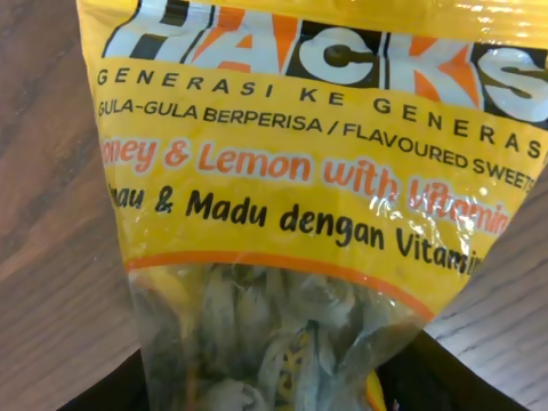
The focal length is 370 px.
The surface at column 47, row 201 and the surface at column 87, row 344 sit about 2 inches from each other.
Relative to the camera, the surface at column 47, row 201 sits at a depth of 5 inches.
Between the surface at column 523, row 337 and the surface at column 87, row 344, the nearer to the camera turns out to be the surface at column 523, row 337.
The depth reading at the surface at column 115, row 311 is 5 inches.
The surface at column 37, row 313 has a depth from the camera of 5 inches.
